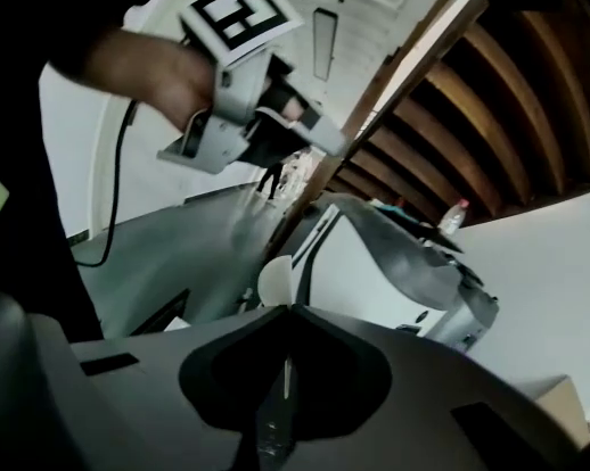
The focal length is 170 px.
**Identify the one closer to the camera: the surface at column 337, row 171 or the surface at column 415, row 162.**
surface at column 415, row 162

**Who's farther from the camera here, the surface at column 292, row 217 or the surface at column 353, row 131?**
surface at column 292, row 217

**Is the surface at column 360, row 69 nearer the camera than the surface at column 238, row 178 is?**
yes

